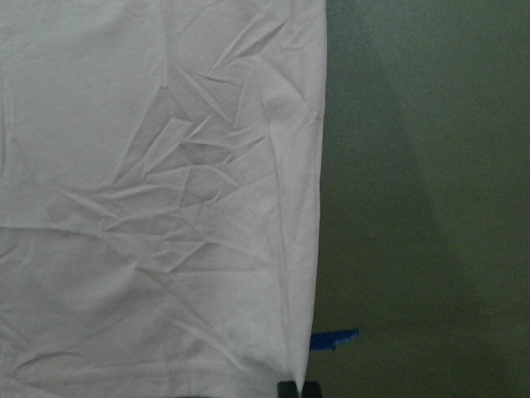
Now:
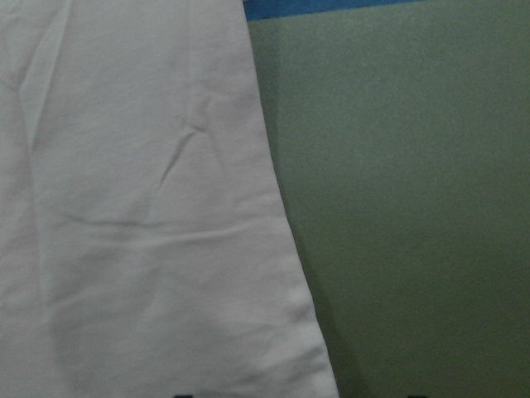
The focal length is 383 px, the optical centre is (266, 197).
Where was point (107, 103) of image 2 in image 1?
out of view
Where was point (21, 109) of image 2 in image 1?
out of view
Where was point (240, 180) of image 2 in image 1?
out of view
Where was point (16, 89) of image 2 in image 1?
out of view
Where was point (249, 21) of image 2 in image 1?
out of view
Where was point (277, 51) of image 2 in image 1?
out of view
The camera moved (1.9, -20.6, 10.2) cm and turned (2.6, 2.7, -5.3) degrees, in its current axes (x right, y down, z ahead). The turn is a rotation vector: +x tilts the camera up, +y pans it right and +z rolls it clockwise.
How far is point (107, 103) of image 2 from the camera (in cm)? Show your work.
Match in image 1: out of view, so can't triangulate
Depth by eye ≈ 17.4 cm
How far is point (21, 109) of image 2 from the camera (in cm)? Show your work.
Match in image 1: out of view, so can't triangulate
Depth by eye ≈ 17.8 cm
